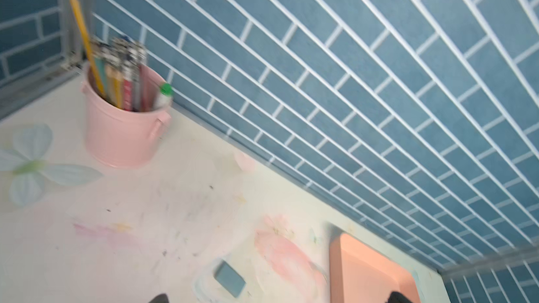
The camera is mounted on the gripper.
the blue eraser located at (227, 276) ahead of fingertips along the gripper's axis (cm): 17.6
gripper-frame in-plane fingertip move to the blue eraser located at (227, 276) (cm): left 7.9, then down 20.5
